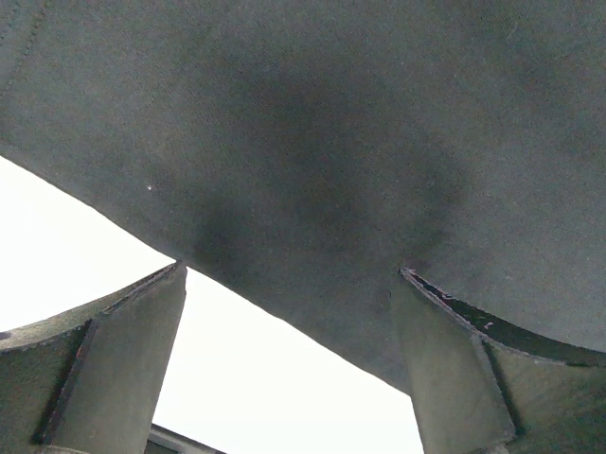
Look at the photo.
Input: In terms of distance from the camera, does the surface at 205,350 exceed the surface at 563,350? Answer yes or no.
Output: Yes
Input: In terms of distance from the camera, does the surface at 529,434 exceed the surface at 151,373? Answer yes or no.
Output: No
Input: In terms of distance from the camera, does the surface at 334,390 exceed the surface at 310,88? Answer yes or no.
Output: Yes
